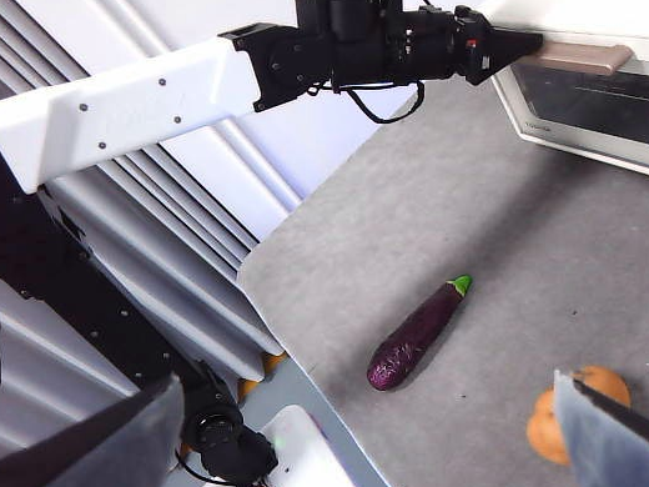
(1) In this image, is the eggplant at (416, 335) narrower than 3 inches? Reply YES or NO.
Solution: YES
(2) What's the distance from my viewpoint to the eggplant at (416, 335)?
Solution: 24.5 inches, roughly.
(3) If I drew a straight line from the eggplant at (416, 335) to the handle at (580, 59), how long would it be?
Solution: Looks like 12.4 inches.
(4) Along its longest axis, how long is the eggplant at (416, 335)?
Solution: Somewhere around 6.6 inches.
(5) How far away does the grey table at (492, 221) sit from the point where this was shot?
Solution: It's 27.8 inches away.
